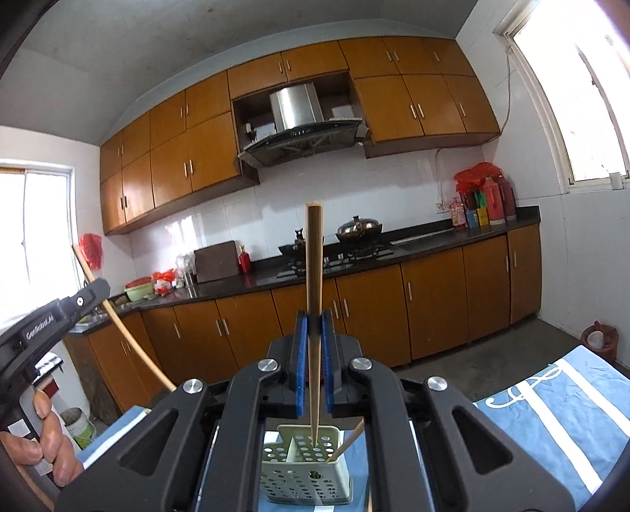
- What depth does the camera see pixel (425, 108) at?
A) 0.34 m
B) 0.17 m
C) 1.39 m
D) 0.69 m
- C) 1.39 m
- What distance separates pixel (348, 254) from the camera?
A) 2.32 m
B) 1.07 m
C) 1.57 m
- C) 1.57 m
- Please tell me the depth of pixel (272, 218) as seen from the camera.
A) 6.89 m
B) 1.04 m
C) 1.96 m
D) 3.67 m
- C) 1.96 m
- Which is farther away in this picture, pixel (340, 185) or pixel (298, 412)?
A) pixel (298, 412)
B) pixel (340, 185)
- B) pixel (340, 185)
- Looking at this photo, what's the depth of pixel (136, 220)?
A) 1.73 m
B) 2.64 m
- A) 1.73 m
- How much distance separates the camera from pixel (165, 171)?
A) 1.61 m
B) 0.99 m
- A) 1.61 m
